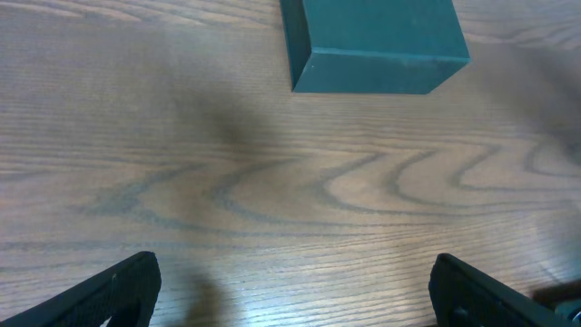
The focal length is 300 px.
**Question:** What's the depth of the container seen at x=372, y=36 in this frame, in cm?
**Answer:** ~31.5 cm

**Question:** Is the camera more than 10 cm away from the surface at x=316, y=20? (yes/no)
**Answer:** yes

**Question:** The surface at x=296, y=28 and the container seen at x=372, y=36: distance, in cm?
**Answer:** ~8.7 cm

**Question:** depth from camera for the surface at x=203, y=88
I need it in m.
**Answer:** ~0.339 m

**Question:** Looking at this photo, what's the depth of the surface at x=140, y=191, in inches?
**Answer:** ~11.4 in

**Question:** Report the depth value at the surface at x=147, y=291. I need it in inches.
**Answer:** ~3.7 in

